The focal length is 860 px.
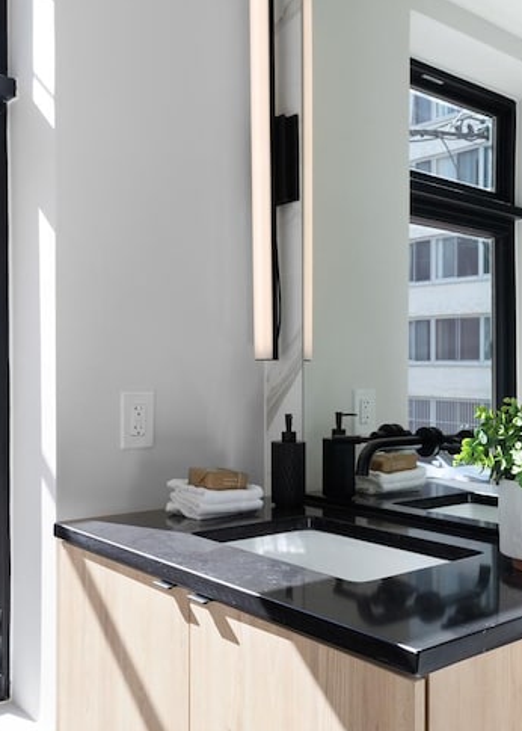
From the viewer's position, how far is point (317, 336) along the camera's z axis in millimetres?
2064

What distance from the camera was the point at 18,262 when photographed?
198 cm

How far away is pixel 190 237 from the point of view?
2096 millimetres

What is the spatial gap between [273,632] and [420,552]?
0.46m

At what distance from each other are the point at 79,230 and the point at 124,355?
287 millimetres

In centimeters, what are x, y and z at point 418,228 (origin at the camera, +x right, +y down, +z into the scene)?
(33, -29, 182)

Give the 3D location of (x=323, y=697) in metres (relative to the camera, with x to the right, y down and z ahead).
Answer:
(0.08, 0.44, 1.13)

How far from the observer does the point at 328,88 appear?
2.06 metres

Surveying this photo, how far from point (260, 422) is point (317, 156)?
0.67m

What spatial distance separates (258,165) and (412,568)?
1079 mm

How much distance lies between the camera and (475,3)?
1695 mm

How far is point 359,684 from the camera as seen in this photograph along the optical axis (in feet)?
3.51

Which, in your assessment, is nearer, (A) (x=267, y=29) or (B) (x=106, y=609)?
(B) (x=106, y=609)

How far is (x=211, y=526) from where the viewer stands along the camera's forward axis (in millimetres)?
1742

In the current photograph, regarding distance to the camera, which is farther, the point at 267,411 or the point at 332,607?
the point at 267,411

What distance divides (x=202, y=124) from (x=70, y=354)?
667mm

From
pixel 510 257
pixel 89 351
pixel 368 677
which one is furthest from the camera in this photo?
pixel 89 351

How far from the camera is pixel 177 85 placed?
2080 millimetres

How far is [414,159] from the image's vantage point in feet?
6.02

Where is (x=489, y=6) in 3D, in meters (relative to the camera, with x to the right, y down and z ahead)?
(0.44, -0.69, 1.67)

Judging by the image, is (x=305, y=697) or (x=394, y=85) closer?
(x=305, y=697)

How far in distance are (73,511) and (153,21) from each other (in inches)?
44.2

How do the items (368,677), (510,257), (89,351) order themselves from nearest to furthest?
(368,677), (510,257), (89,351)
